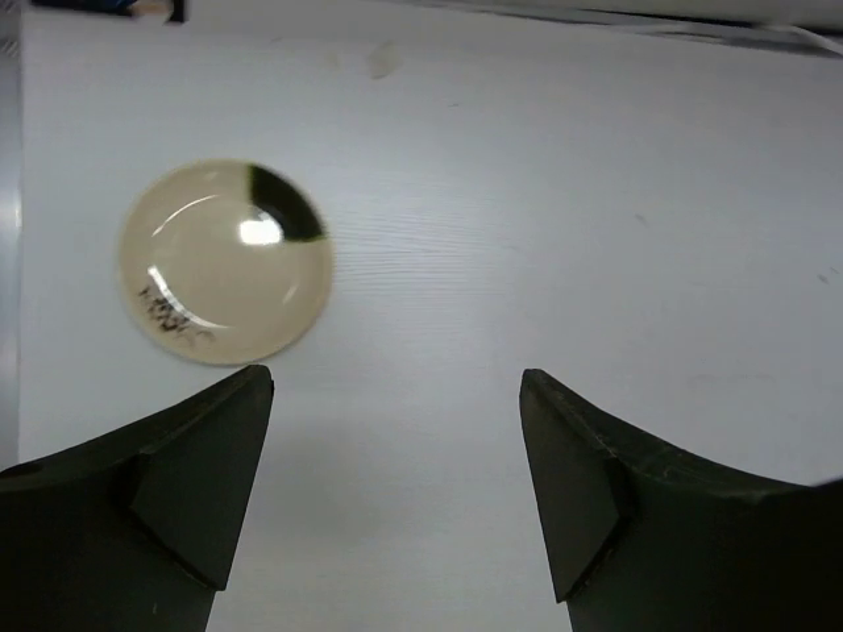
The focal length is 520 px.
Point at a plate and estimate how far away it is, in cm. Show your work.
Position in the image: (227, 257)
Edges: (119, 262), (332, 262)
Size in pixels = 332 − 119 = 213 px
Physical size ≈ 16.0 cm
Distance = focal length × physical size ÷ size in pixels = 520 × 16.0 ÷ 213 = 39.1 cm
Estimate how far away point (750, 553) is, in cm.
5.2
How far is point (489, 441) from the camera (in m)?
0.444
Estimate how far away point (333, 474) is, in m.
0.421
